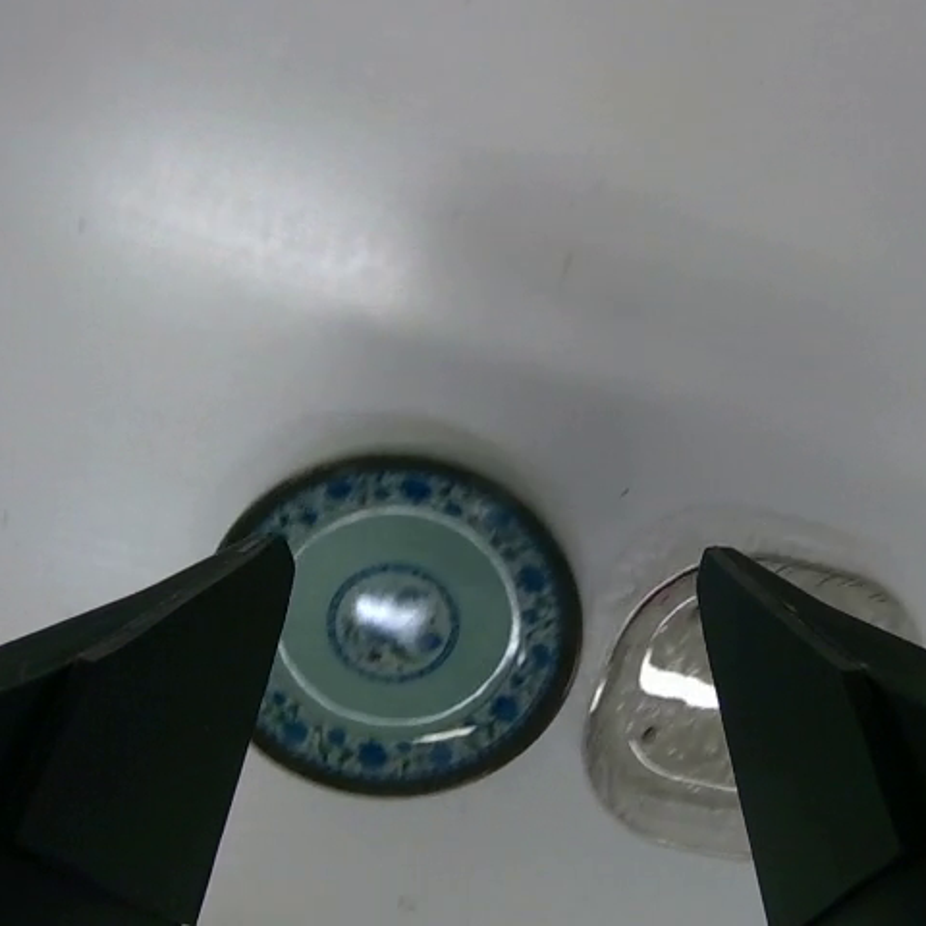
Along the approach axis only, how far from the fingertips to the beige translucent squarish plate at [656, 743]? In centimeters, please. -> 4.0 cm
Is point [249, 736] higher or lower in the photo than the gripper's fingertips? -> lower
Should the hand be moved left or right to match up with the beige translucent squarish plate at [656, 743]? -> right
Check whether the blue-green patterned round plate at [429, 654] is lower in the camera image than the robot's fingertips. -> yes
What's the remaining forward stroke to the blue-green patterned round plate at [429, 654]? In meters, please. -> 0.060 m
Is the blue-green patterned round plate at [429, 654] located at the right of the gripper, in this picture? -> no
